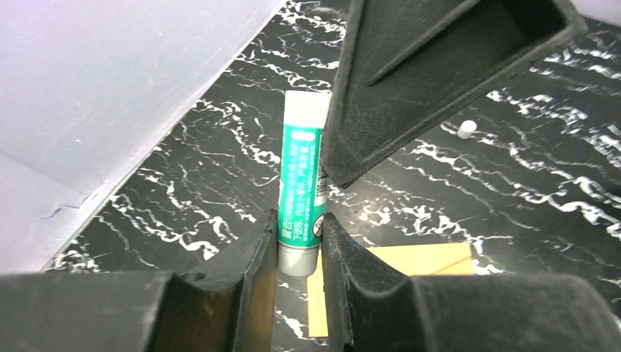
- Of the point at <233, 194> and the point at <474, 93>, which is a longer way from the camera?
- The point at <233, 194>
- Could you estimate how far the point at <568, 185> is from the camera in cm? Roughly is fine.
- Around 45 centimeters
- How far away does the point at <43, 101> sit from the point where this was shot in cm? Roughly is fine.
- Around 39 centimeters
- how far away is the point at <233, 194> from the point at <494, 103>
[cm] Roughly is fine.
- Around 45 centimeters
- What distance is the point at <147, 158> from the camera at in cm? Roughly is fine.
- Around 53 centimeters
